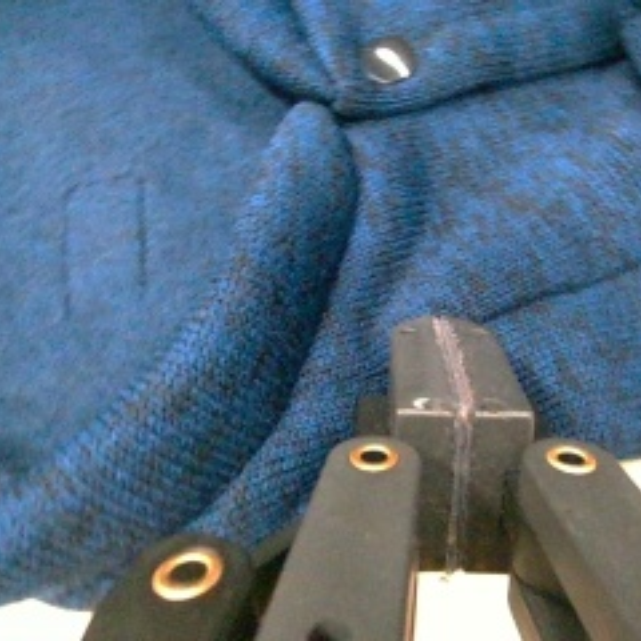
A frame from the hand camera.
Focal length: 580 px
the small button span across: 0.012 metres
